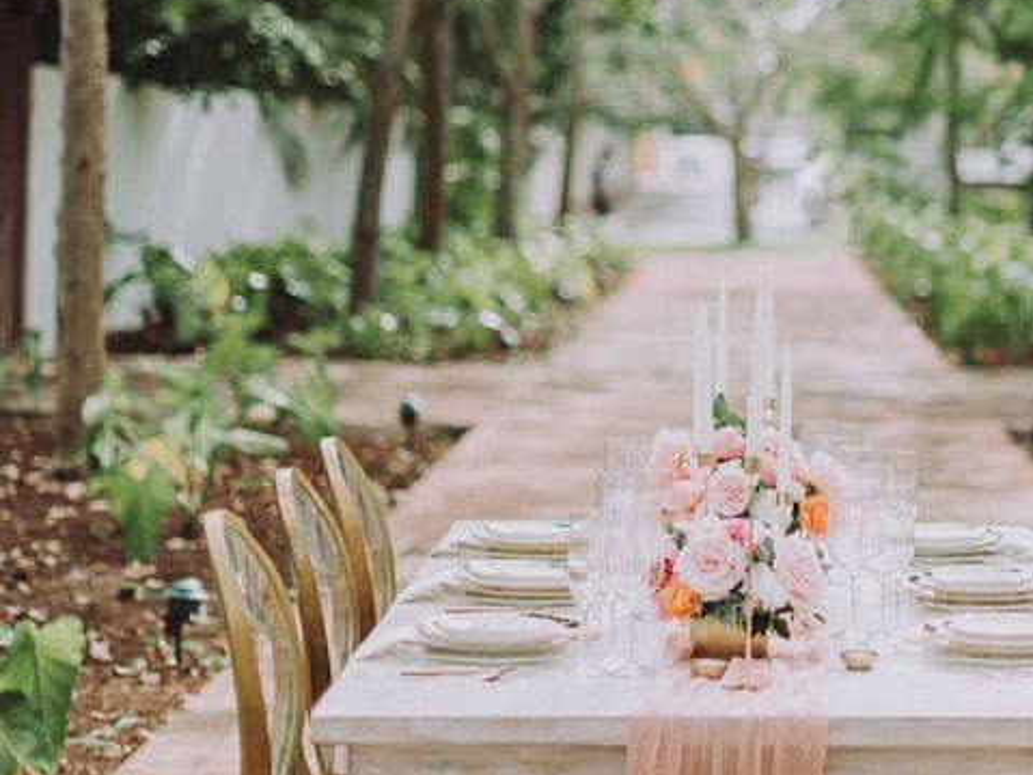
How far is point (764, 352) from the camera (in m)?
4.180
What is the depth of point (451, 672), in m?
4.168
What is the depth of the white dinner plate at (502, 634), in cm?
427.7
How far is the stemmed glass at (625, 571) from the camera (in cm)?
452.3
